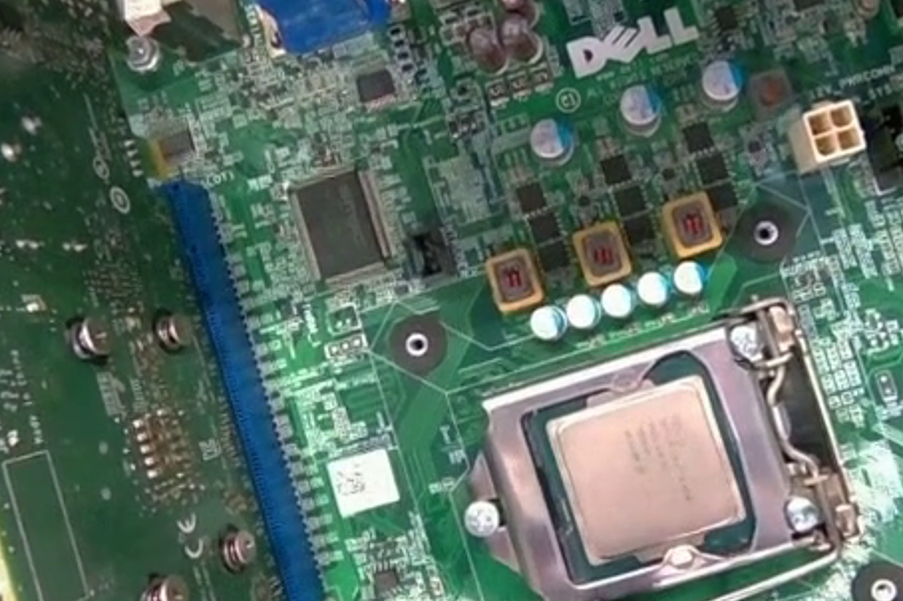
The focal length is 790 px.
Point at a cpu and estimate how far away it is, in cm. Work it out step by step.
Position in the image: (645, 474)
Opposite edges: (569, 497), (722, 446)
Apparent span = sqrt((722 - 569)^2 + (497 - 446)^2) = 161 px
Actual span ≈ 3.2 cm
Depth = focal length * actual span / apparent span = 790 * 3.2 / 161 = 15.7 cm
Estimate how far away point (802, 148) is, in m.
0.15
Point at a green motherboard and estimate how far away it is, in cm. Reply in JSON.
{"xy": [860, 337], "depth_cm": 15.8}
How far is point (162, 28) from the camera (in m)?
0.15
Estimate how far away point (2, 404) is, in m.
0.10
